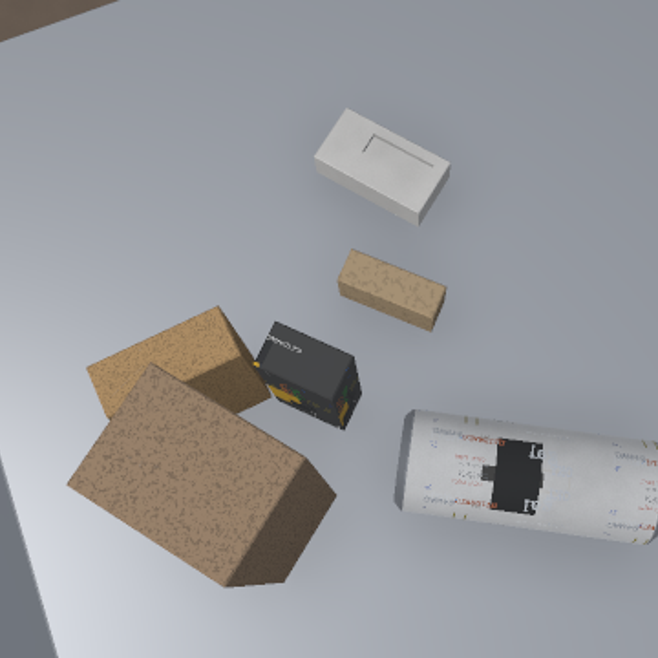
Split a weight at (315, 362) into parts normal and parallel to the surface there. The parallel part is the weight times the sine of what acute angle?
0°
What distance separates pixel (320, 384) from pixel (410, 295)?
98 mm
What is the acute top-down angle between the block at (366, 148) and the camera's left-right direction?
32°
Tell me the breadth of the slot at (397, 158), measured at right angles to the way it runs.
13 mm
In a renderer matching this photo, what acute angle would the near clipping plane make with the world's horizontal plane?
16°
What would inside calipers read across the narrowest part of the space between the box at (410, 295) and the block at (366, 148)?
37 mm
